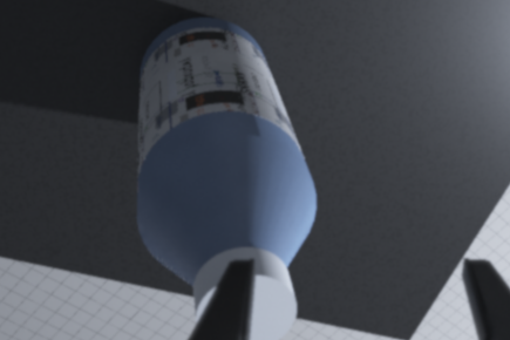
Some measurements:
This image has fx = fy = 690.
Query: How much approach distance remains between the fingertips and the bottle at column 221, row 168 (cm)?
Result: 7.6 cm
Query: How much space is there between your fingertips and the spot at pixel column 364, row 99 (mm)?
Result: 237 mm
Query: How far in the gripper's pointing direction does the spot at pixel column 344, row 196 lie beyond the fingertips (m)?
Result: 0.214 m
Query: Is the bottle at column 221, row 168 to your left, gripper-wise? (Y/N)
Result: Y
